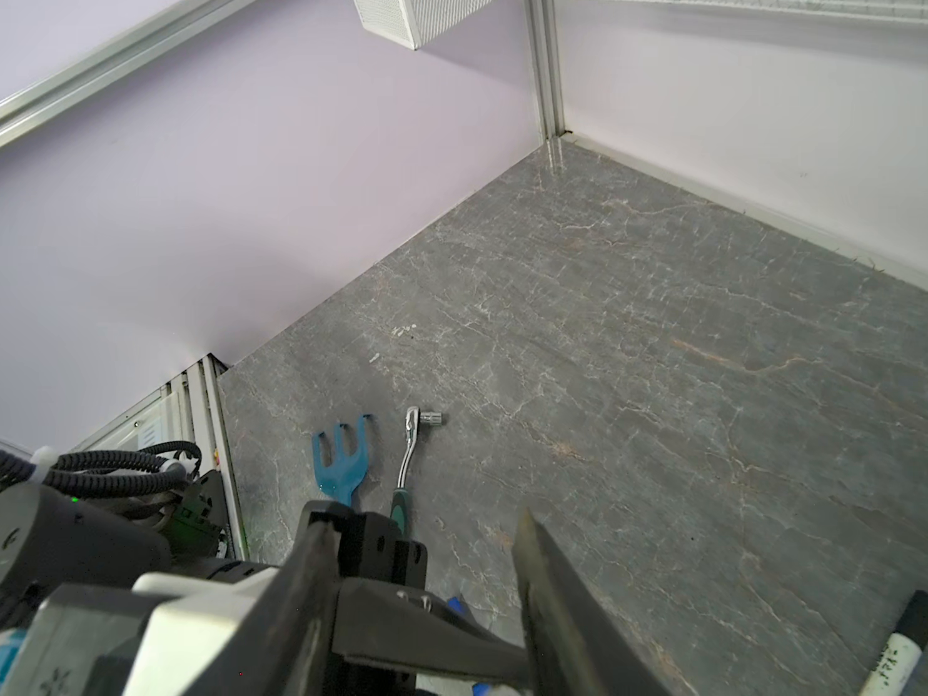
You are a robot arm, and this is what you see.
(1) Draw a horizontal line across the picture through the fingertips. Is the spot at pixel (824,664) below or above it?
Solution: below
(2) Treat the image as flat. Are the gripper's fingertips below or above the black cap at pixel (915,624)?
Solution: above
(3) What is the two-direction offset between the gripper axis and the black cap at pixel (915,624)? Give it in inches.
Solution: right: 12.7, then down: 8.3
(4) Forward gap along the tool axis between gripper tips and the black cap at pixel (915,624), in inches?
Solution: 3.6
